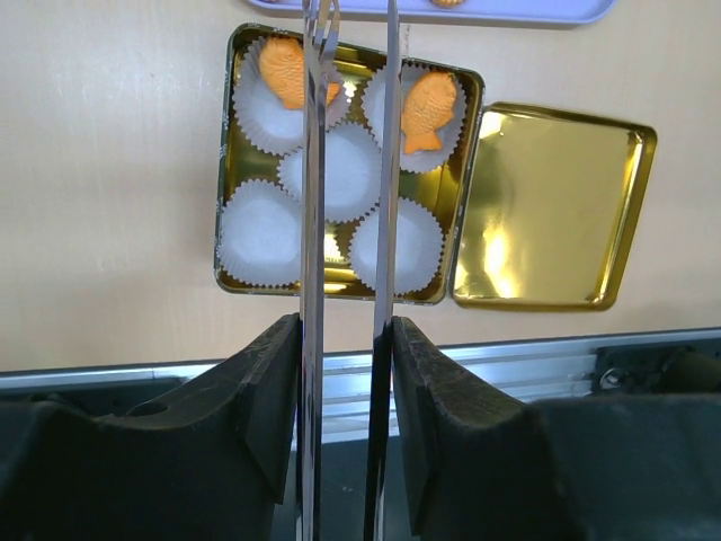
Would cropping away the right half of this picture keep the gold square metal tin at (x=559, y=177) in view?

No

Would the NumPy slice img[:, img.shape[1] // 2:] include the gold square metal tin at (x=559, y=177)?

Yes

